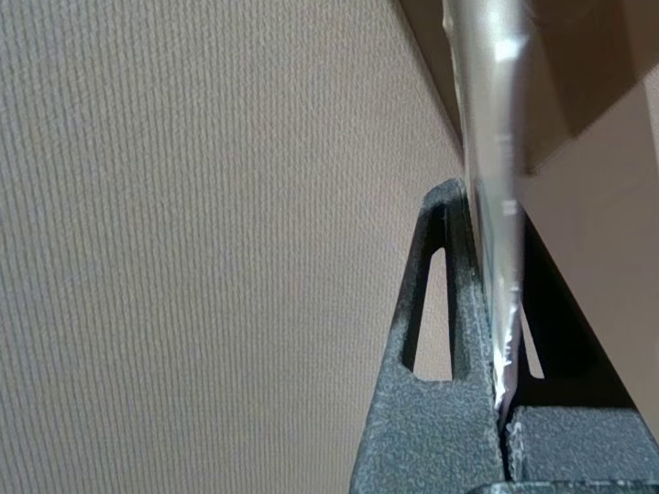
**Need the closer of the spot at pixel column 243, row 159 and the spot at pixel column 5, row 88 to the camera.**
spot at pixel column 5, row 88

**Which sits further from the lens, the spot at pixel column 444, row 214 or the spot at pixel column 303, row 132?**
spot at pixel column 303, row 132

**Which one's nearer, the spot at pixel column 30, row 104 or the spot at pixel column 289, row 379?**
spot at pixel column 30, row 104

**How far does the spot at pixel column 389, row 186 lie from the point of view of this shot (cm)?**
18.7

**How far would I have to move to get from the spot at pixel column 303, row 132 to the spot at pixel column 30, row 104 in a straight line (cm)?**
6.4

